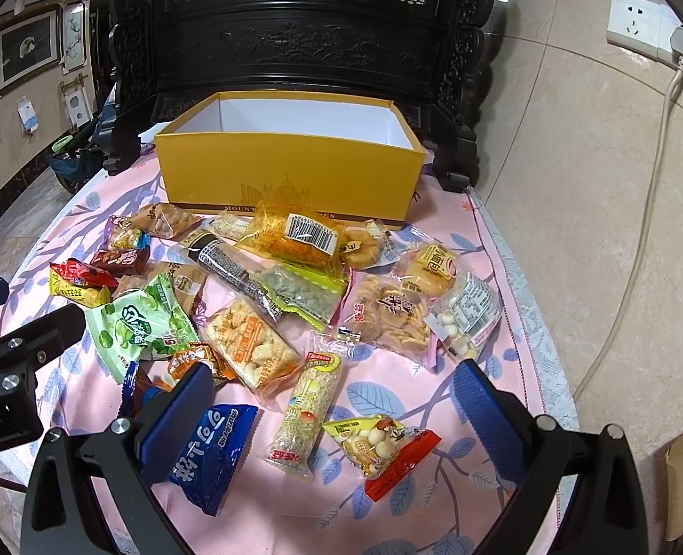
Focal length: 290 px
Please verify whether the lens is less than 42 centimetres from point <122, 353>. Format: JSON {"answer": true}
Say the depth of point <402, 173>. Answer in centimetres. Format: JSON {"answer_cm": 30.8}
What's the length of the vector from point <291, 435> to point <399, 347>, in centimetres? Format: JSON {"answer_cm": 12.1}
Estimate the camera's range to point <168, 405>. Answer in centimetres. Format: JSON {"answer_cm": 7.0}
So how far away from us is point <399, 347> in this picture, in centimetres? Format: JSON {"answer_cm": 24.8}
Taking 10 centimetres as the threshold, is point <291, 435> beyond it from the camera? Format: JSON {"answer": true}
